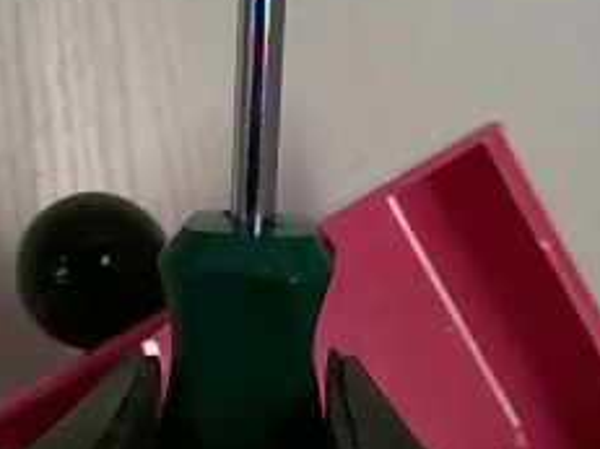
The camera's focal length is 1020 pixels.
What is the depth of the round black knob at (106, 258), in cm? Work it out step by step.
True size ~ 2.9 cm
Edge pixels: (25, 300), (162, 231)
Size in the image = sqrt((162 - 25)**2 + (300 - 231)**2) = 153 px
Distance = focal length * true size / size in the image = 1020 * 2.9 / 153 = 19.3 cm
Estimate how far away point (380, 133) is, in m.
0.306
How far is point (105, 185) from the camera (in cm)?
27.8
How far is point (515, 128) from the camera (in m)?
0.322
